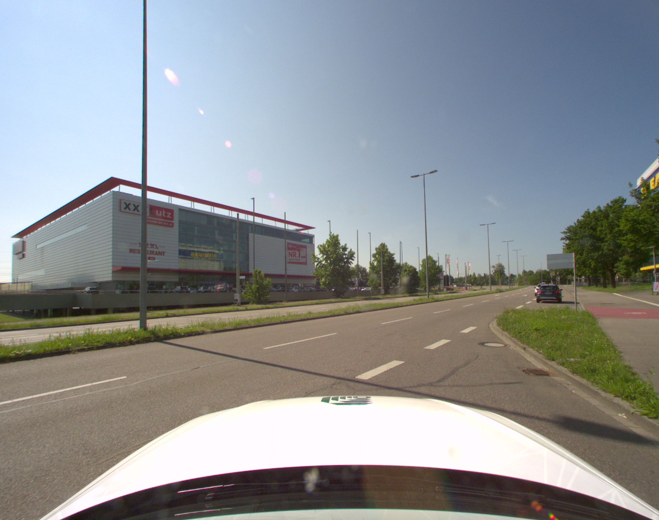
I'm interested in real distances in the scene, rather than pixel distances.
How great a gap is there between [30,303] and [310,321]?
28477 mm

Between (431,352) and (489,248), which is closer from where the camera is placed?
(431,352)

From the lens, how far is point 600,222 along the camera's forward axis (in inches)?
1943

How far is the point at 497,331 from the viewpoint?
31.8 feet

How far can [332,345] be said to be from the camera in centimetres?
799

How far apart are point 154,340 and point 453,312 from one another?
48.6 feet

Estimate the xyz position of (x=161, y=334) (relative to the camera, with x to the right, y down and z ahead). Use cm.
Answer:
(-521, 231, 954)

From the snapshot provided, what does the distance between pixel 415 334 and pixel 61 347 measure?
9631mm

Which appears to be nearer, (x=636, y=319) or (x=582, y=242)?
(x=636, y=319)

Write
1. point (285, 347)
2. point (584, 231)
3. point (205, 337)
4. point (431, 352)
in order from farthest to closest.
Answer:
point (584, 231) → point (205, 337) → point (285, 347) → point (431, 352)

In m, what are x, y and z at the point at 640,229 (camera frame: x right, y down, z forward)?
(32.72, -3.20, 30.93)

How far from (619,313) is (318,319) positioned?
14.7 m

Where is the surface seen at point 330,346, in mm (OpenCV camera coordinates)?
(27, 2274, 7907)

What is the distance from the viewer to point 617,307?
17538mm

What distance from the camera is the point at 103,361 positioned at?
6757mm

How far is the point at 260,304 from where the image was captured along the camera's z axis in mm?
34577

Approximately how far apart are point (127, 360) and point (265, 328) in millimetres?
5205

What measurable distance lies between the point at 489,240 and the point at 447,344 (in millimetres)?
51531

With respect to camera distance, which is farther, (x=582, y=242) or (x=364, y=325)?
(x=582, y=242)

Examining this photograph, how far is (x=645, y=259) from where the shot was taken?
54362 mm

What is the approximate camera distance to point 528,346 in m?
6.77

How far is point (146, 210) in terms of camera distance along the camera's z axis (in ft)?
33.7

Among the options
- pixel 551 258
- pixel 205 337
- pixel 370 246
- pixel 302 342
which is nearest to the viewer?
pixel 302 342
